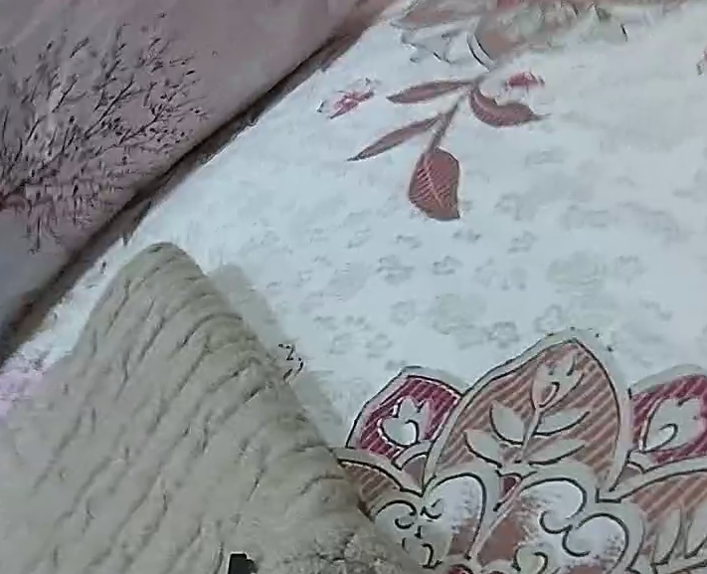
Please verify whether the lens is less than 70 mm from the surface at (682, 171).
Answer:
No.
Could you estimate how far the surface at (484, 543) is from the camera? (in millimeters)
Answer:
Roughly 112 mm.
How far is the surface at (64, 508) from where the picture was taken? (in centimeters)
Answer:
Roughly 16 cm.
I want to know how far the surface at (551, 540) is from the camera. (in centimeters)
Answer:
Roughly 11 cm.
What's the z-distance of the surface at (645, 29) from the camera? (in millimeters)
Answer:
Roughly 203 mm.
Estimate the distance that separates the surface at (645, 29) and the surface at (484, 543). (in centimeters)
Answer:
Roughly 20 cm.
